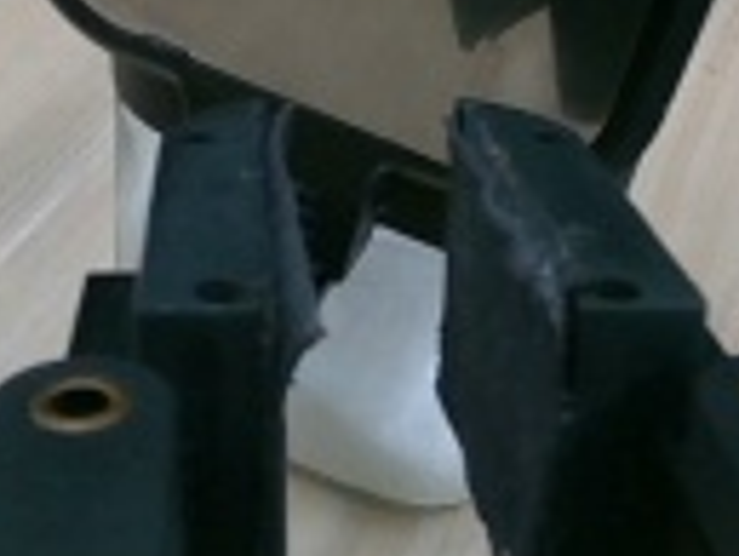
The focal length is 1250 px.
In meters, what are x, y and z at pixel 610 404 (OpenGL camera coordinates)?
(0.015, -0.007, -0.079)

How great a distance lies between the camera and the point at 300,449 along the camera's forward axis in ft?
0.684

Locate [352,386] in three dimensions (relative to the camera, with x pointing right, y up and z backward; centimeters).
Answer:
(-0.3, -1.6, -19.2)

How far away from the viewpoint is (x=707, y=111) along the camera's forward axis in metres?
0.294

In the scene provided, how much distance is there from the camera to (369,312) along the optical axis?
179 mm

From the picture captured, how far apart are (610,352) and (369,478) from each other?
13.2 cm

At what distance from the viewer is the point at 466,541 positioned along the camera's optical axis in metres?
0.214

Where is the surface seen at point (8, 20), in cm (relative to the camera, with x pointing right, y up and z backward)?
(-8.4, 6.0, -27.9)

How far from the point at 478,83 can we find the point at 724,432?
0.066m

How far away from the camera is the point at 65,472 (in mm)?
66

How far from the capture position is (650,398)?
0.079m

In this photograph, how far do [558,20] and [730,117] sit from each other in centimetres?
18.4

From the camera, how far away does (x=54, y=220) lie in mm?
243

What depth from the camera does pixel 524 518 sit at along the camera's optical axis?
0.282 ft

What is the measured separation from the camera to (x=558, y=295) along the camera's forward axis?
7.9cm

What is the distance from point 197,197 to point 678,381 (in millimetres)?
36

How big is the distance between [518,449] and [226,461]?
20 mm
